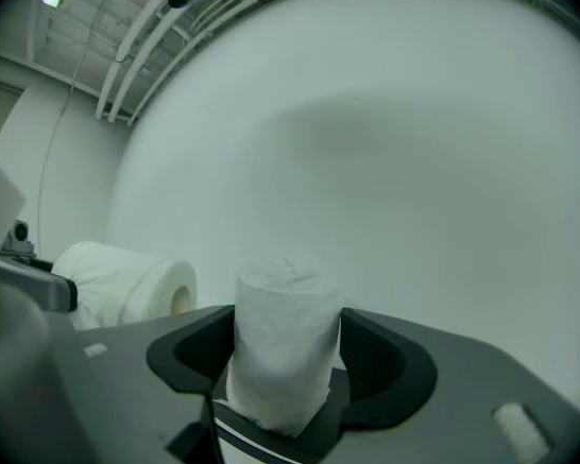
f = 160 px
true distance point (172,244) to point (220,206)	15.1 centimeters
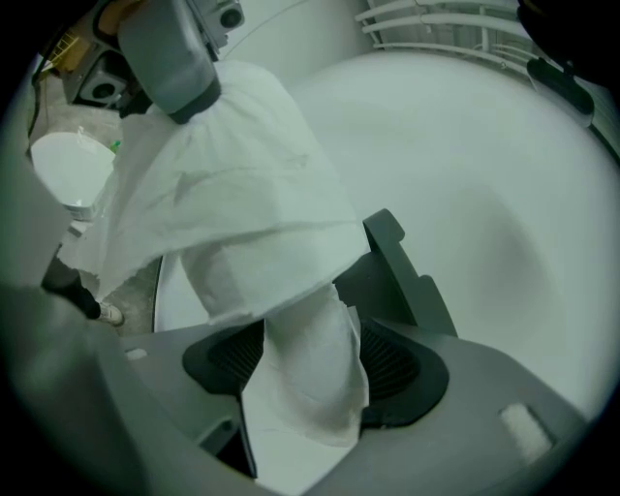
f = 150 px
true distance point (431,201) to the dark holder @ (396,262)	16.3 centimeters
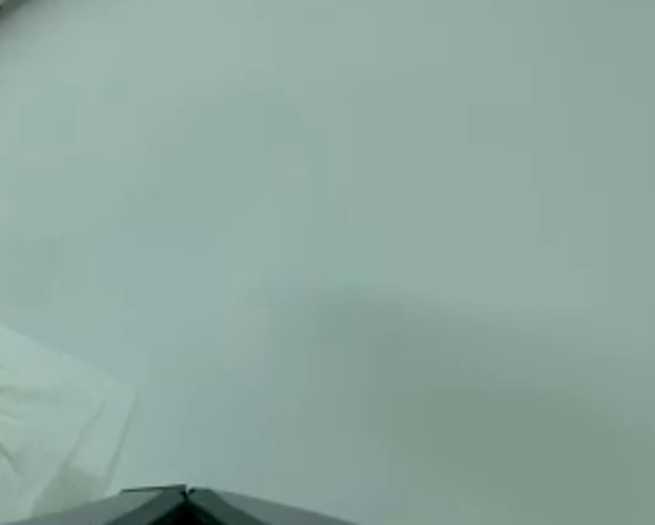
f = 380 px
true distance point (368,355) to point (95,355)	26.5 centimeters
